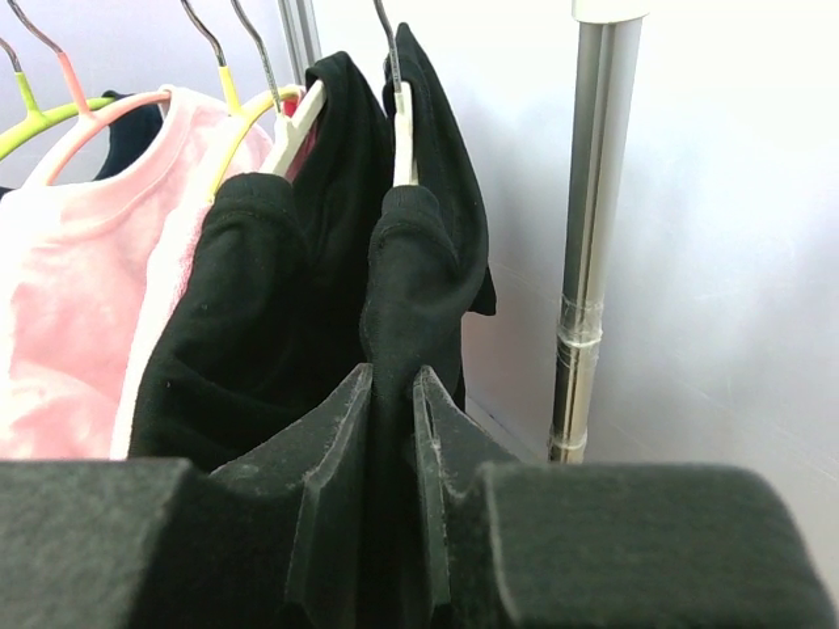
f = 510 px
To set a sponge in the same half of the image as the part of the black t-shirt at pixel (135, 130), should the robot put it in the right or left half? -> left
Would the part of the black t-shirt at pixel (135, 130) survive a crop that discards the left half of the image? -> no
